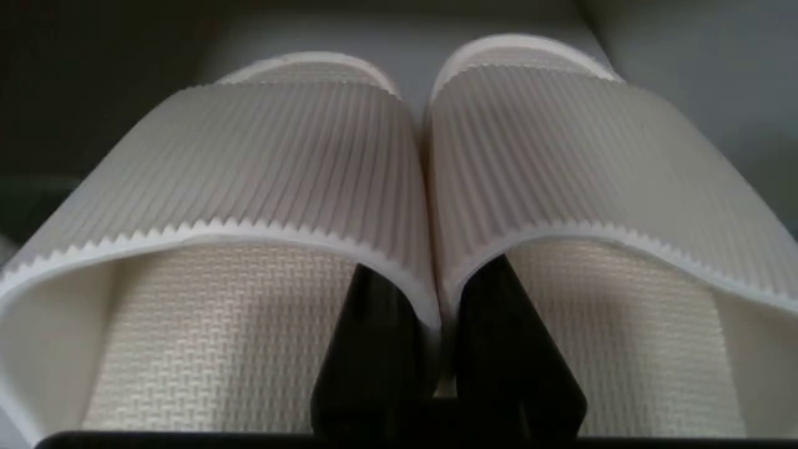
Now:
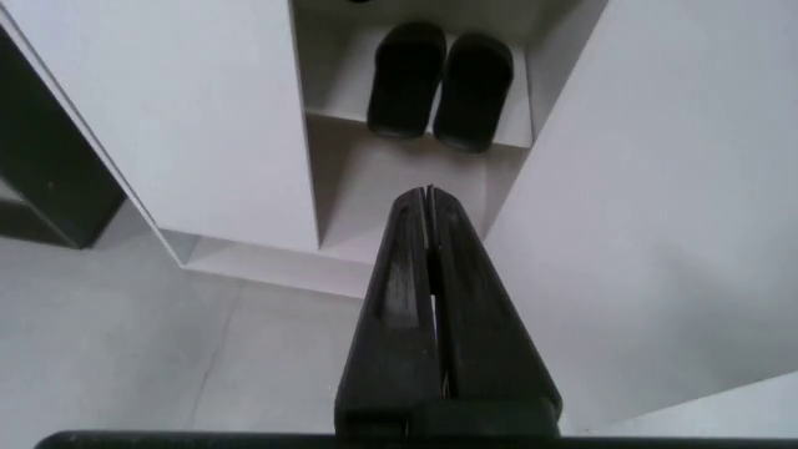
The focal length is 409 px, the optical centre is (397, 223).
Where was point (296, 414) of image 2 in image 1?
out of view
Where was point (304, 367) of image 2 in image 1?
out of view
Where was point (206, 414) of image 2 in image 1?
out of view
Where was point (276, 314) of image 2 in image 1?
out of view
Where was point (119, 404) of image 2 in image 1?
out of view
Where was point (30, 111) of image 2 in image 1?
out of view
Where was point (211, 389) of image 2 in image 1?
out of view
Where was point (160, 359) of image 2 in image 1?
out of view
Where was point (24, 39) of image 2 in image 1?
out of view
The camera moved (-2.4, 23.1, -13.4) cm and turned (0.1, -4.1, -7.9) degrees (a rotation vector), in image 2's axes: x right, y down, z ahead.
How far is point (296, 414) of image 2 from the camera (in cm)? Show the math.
Same point in image 1: out of view, so can't triangulate
Depth ≈ 72.6 cm
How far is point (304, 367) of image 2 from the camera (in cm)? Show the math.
Same point in image 1: out of view, so can't triangulate
Depth ≈ 76.8 cm
